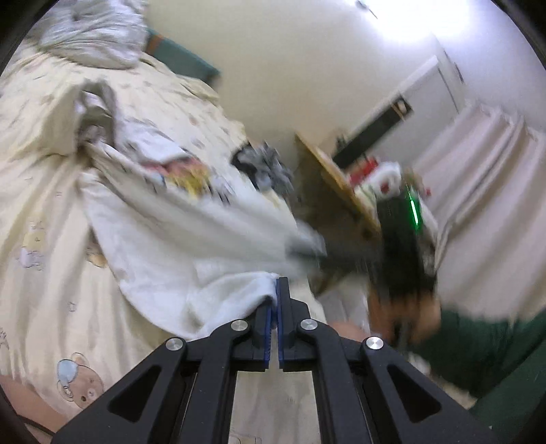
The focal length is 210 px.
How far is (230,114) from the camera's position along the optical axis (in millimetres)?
1163

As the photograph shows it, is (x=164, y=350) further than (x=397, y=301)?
No

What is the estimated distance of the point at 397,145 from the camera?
4.361ft

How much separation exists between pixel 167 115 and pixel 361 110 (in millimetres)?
1267

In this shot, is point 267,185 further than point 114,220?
Yes

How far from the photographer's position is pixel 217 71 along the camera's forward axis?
3.137ft

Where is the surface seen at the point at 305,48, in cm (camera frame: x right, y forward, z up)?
(20.1, 94.5, 111.2)

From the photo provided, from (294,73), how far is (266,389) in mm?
1448

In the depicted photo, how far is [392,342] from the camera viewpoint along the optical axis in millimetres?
207

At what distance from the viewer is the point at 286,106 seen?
1.179m

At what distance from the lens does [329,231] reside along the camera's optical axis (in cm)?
155.9

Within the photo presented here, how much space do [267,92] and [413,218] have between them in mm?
1253

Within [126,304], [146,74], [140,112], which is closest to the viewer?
[126,304]

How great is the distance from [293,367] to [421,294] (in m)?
0.199

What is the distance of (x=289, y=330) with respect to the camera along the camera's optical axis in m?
0.083

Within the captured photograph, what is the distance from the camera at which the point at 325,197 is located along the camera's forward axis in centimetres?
146.6

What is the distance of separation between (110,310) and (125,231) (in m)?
0.103

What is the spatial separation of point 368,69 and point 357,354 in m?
1.614

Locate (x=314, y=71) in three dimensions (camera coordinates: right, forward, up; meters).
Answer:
(0.263, 1.048, 0.988)

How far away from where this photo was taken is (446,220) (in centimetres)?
90.7

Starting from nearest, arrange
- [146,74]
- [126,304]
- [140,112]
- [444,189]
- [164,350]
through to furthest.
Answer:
[164,350], [126,304], [140,112], [146,74], [444,189]

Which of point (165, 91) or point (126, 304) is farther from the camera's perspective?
point (165, 91)

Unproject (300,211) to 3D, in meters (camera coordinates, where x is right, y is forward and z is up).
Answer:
(0.195, 1.518, 0.111)
